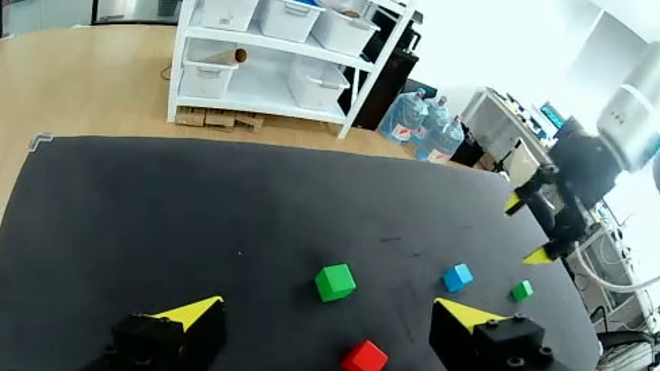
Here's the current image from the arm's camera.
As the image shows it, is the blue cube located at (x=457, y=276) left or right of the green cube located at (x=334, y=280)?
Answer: right
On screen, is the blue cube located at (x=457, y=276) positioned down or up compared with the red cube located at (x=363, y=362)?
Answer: up
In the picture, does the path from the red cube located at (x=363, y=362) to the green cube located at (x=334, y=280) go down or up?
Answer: up
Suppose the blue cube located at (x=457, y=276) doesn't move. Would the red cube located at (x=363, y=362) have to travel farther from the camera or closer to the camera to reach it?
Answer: farther
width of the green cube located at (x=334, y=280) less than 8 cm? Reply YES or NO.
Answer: YES.
